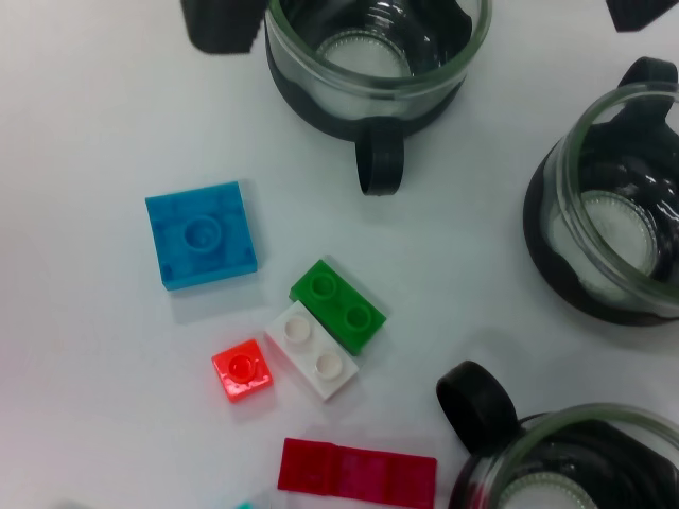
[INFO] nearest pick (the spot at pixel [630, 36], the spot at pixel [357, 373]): spot at pixel [357, 373]
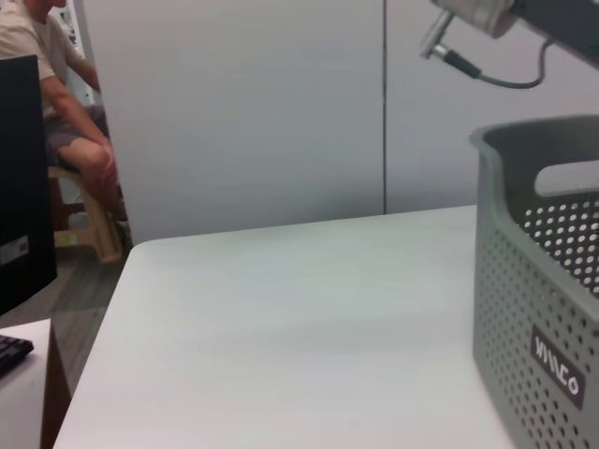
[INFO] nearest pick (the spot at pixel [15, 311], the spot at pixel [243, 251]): spot at pixel [243, 251]
